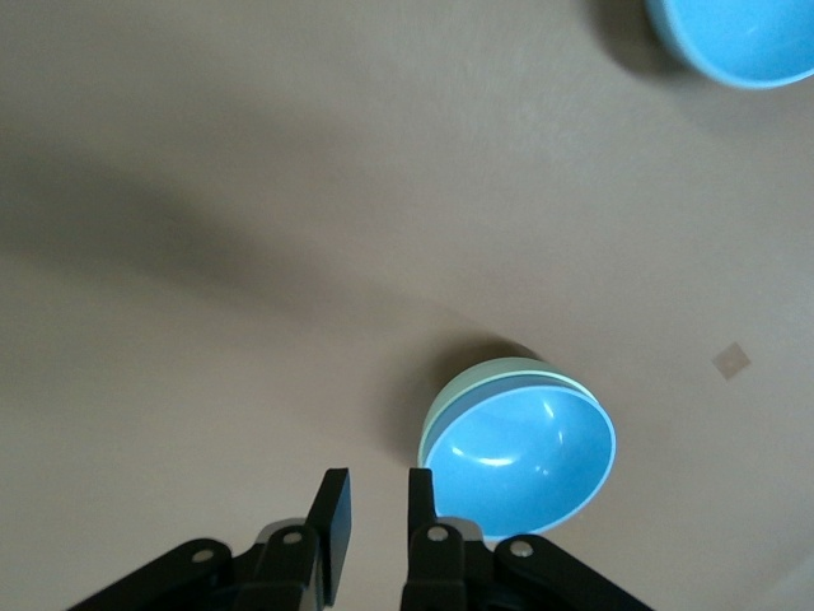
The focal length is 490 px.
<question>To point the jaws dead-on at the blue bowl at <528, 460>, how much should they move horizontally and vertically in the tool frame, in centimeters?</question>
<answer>10.0 centimeters to the right and 7.1 centimeters down</answer>
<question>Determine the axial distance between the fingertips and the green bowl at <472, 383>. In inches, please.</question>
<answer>about 6.3 inches</answer>
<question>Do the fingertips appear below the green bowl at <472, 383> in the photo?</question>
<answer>yes</answer>
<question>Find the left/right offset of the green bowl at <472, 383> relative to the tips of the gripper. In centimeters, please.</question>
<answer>5.0 centimeters to the right</answer>
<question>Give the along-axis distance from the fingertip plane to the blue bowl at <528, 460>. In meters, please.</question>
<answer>about 0.209 meters</answer>
